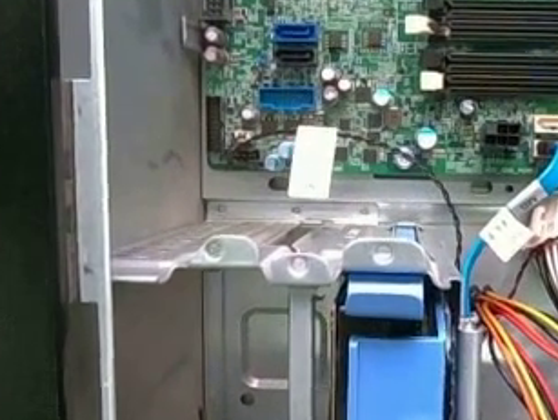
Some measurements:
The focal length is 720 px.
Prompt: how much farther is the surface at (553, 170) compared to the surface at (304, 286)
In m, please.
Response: 0.075 m

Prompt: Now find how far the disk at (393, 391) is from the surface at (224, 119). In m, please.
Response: 0.169 m

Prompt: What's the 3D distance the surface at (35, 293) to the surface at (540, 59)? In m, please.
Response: 0.206 m

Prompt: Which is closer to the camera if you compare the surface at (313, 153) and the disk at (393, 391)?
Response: the disk at (393, 391)

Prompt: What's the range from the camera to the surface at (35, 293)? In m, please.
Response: 0.147 m

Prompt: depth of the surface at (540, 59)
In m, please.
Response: 0.269 m

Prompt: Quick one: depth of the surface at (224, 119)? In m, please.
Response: 0.296 m

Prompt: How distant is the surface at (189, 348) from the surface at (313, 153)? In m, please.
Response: 0.108 m

